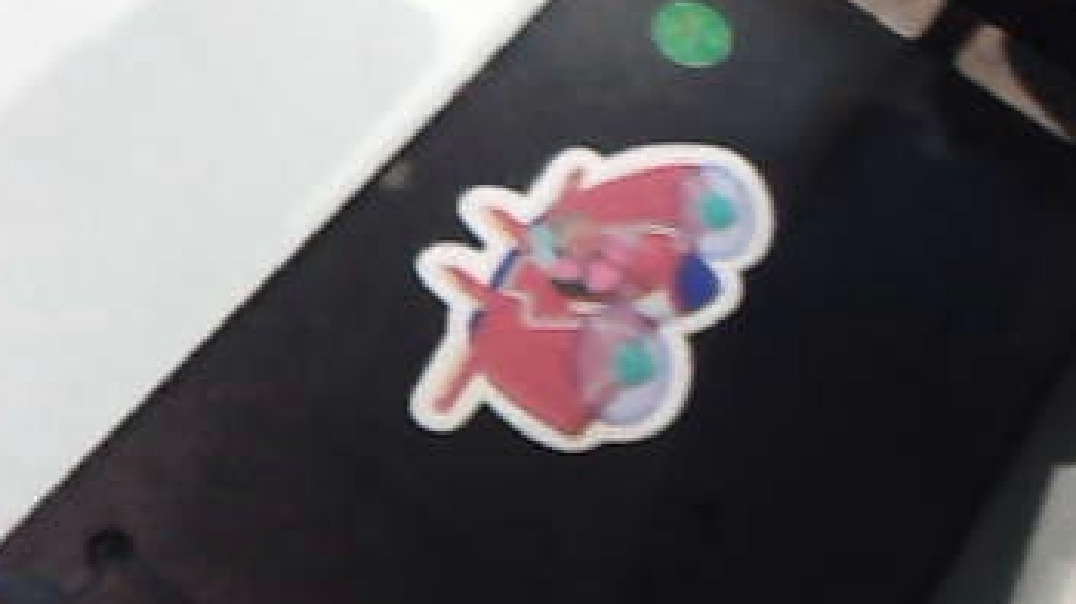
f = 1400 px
How do I get the remote control located at (590, 395) to the location of the cartoon sticker located at (584, 288)? Answer in camera directions: left/right, up/down, forward/back.
1 millimetre left, then 12 millimetres up, then 6 millimetres forward
Is the cartoon sticker thinner than 19 millimetres in width?
a: Yes
b: No
b
